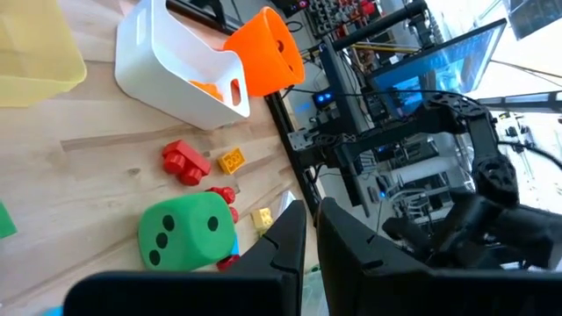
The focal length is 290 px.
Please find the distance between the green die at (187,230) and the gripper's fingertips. The gap is 21.3 cm.
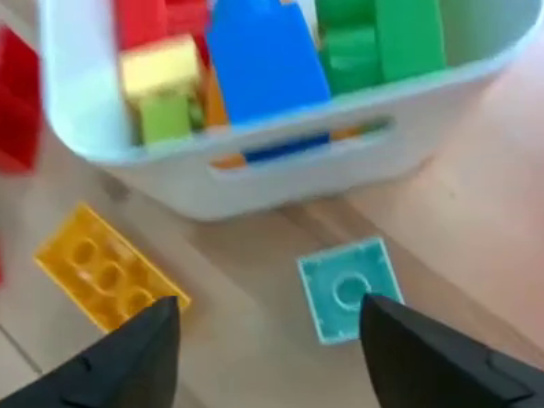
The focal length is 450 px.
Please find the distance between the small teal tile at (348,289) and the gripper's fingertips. The gap is 6.2 cm.
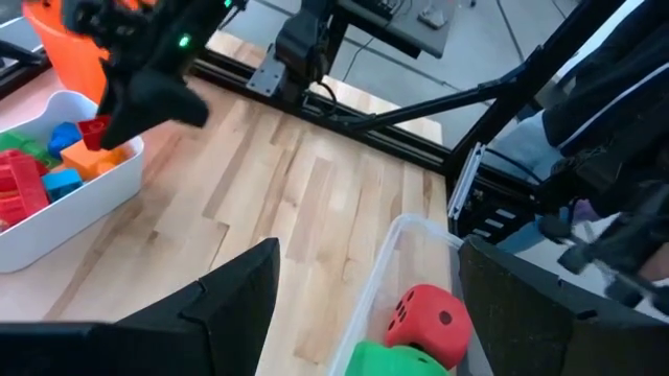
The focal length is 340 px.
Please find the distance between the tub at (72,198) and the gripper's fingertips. The gap is 38.0 cm.
